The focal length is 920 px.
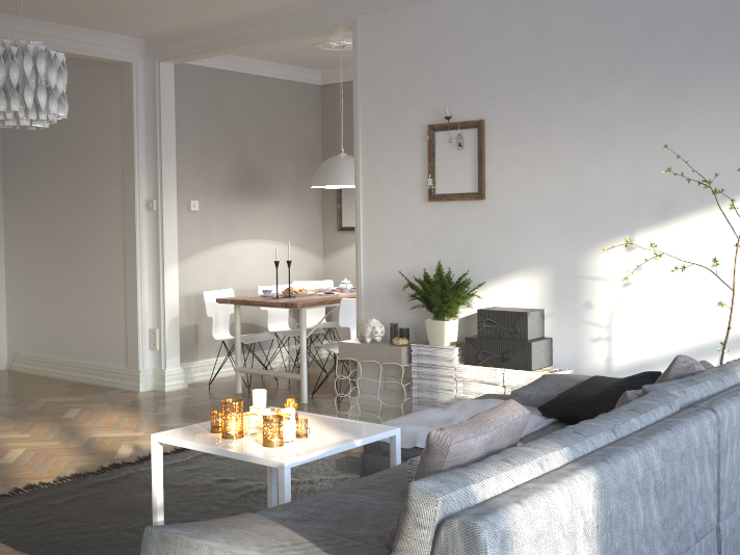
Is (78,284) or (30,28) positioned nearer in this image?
(30,28)

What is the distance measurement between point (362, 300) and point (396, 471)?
9.27 feet

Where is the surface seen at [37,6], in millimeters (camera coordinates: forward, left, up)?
(6007, 2206, 1799)

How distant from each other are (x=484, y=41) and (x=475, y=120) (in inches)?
18.1

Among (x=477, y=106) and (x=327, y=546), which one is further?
(x=477, y=106)

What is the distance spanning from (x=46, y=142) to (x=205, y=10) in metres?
2.53

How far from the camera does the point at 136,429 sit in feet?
19.5

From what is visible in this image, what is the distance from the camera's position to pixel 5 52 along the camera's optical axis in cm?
366

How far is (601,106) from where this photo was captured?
4977mm

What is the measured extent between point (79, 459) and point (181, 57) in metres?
3.30

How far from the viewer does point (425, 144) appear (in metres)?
5.68

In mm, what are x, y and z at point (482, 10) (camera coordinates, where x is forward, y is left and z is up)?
(5385, -659, 1560)

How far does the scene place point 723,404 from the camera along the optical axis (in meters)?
3.17

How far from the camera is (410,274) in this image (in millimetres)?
5807

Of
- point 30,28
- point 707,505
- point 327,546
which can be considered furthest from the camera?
point 30,28

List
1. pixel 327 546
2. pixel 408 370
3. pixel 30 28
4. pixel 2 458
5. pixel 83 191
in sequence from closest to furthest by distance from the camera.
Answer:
pixel 327 546, pixel 2 458, pixel 408 370, pixel 30 28, pixel 83 191

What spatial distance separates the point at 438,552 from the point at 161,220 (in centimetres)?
567

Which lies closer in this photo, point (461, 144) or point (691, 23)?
point (691, 23)

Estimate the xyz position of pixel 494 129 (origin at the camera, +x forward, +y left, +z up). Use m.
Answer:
(5.38, -0.72, 0.86)

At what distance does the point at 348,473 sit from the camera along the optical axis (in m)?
4.86

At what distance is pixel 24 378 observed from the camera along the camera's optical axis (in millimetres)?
7978

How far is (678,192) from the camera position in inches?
187

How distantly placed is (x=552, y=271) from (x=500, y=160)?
2.35ft
